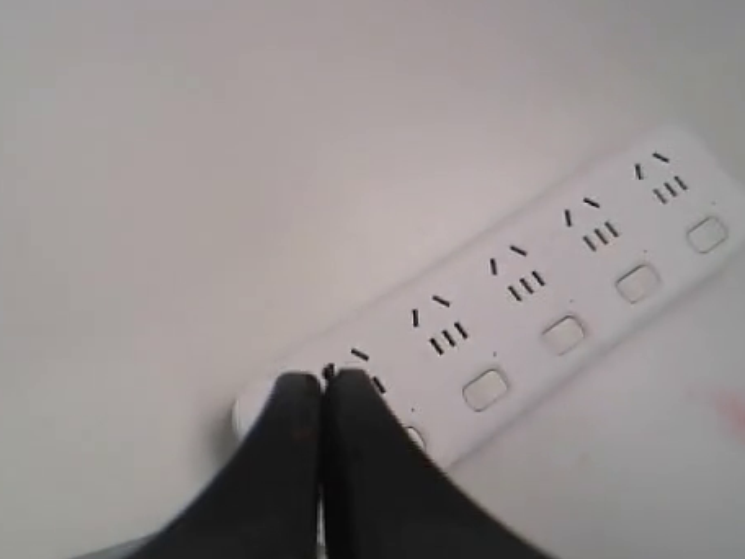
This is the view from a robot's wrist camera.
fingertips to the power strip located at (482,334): 22.8 centimeters
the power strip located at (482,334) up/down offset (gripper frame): 8.0 centimeters down
